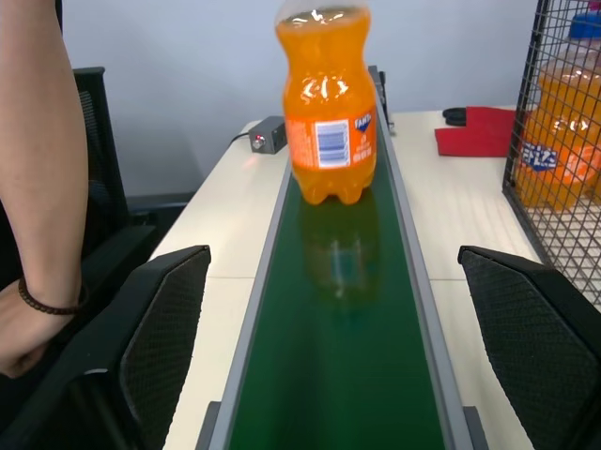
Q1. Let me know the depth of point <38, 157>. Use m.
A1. 0.315

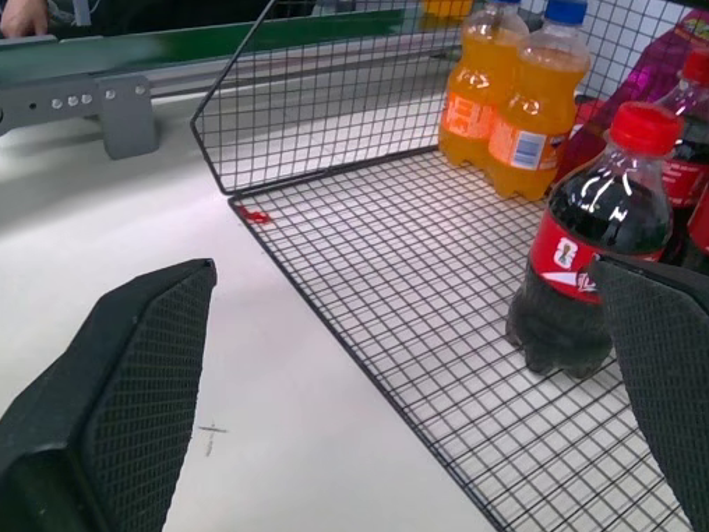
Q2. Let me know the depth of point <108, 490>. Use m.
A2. 0.062

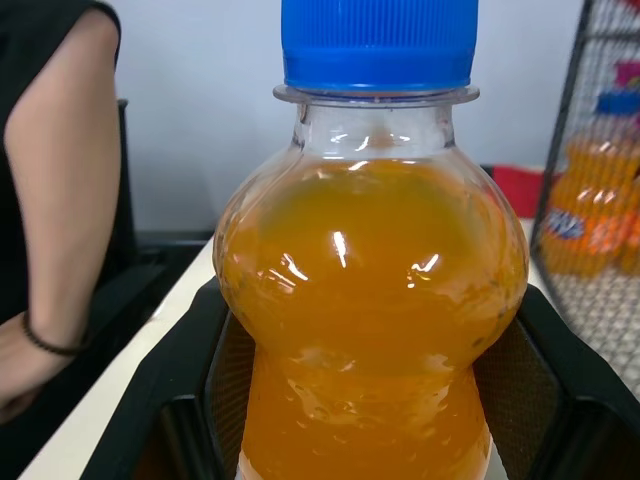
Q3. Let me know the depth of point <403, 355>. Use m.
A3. 0.065

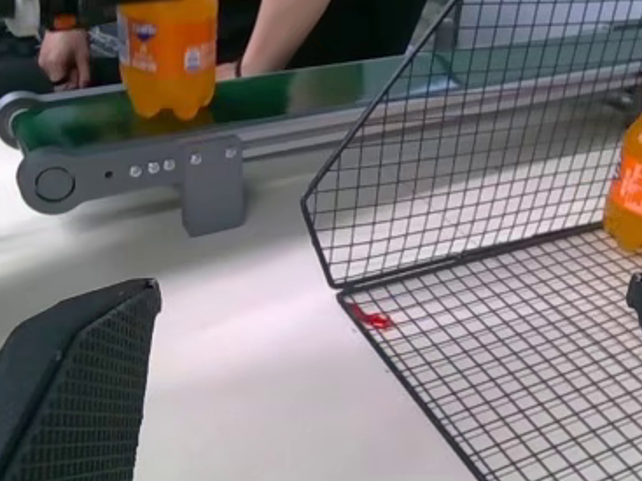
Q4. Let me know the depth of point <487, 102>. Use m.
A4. 0.556

